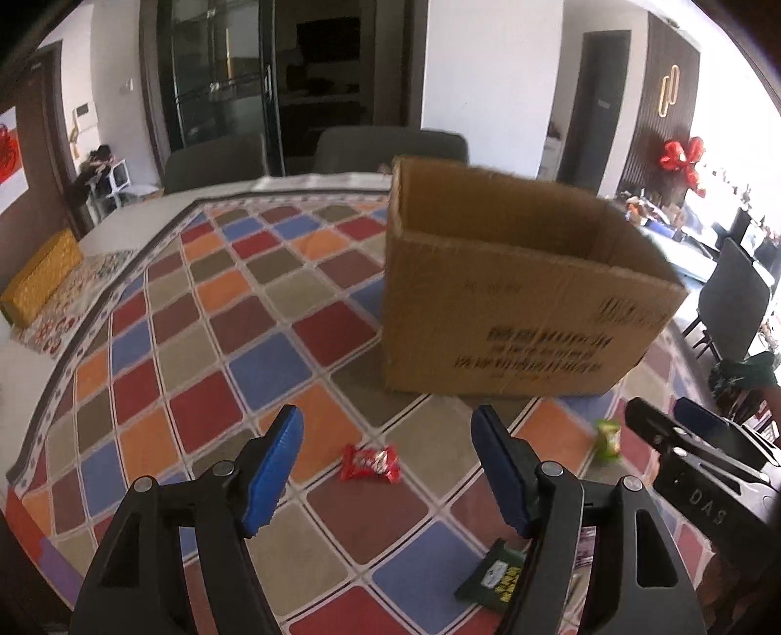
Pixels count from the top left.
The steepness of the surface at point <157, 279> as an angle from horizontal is 0 deg.
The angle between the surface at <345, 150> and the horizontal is 65 deg.
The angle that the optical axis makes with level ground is 45 deg.
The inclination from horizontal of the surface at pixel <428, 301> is 88 deg.
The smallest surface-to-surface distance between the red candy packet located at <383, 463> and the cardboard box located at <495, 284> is 49mm.
